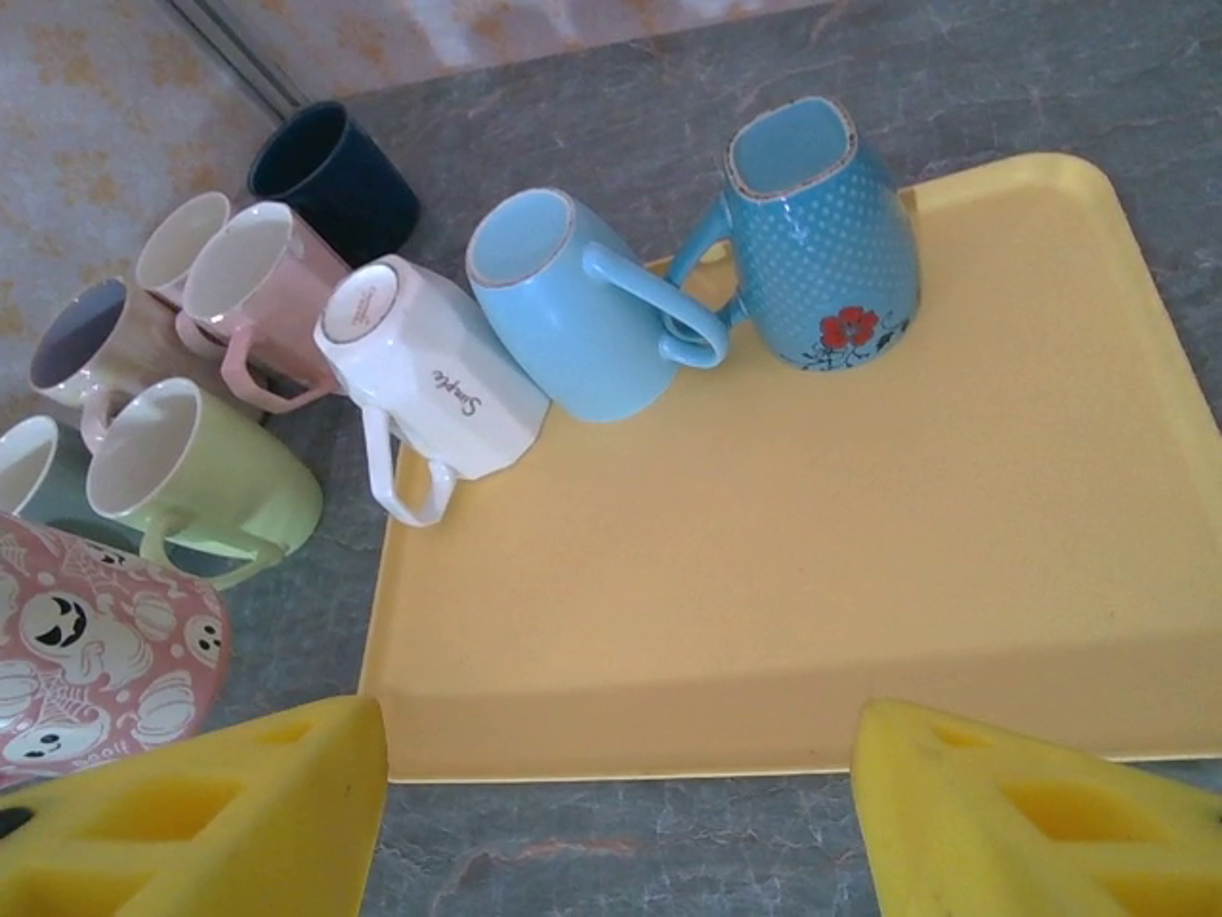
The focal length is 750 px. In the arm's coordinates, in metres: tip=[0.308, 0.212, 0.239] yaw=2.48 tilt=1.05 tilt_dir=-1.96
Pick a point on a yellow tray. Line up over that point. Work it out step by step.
Yellow tray: at (965, 524)
Spot straight below the gripper: (882, 835)
Gap right in the image: about 0.051 m
Gap up in the image: about 0.111 m
Image right, in the arm's axes = (cos(yaw), sin(yaw)) = (cos(2.48), sin(2.48)) = (-0.789, 0.614)
Image up, in the arm's axes = (-sin(yaw), cos(yaw)) = (-0.614, -0.789)
Move = gap right * image right + gap up * image up = 0.051 * (-0.789, 0.614) + 0.111 * (-0.614, -0.789) = (-0.108, -0.056) m
Goal = tip + move = (0.308, 0.212) + (-0.108, -0.056) = (0.200, 0.156) m
Length of the move = sqrt((-0.108)^2 + (-0.056)^2) = 0.122 m
Already lined up (within 0.02 m)? 0.122 >= 0.02, so no
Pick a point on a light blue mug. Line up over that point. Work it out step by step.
Light blue mug: at (569, 304)
Spot straight below the gripper: (882, 835)
Gap right in the image: about -0.086 m
Gap up in the image: about 0.208 m
Image right, in the arm's axes = (cos(yaw), sin(yaw)) = (cos(2.48), sin(2.48)) = (-0.789, 0.614)
Image up, in the arm's axes = (-sin(yaw), cos(yaw)) = (-0.614, -0.789)
Move = gap right * image right + gap up * image up = -0.086 * (-0.789, 0.614) + 0.208 * (-0.614, -0.789) = (-0.060, -0.217) m
Goal = tip + move = (0.308, 0.212) + (-0.060, -0.217) = (0.248, -0.005) m
Length of the move = sqrt((-0.060)^2 + (-0.217)^2) = 0.225 m
Already lined up (within 0.02 m)? 0.225 >= 0.02, so no
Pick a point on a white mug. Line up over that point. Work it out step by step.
White mug: at (413, 352)
Spot straight below the gripper: (882, 835)
Gap right in the image: about -0.160 m
Gap up in the image: about 0.195 m
Image right, in the arm's axes = (cos(yaw), sin(yaw)) = (cos(2.48), sin(2.48)) = (-0.789, 0.614)
Image up, in the arm's axes = (-sin(yaw), cos(yaw)) = (-0.614, -0.789)
Move = gap right * image right + gap up * image up = -0.160 * (-0.789, 0.614) + 0.195 * (-0.614, -0.789) = (0.007, -0.252) m
Goal = tip + move = (0.308, 0.212) + (0.007, -0.252) = (0.315, -0.040) m
Length of the move = sqrt(0.007^2 + (-0.252)^2) = 0.252 m
Already lined up (within 0.02 m)? 0.252 >= 0.02, so no
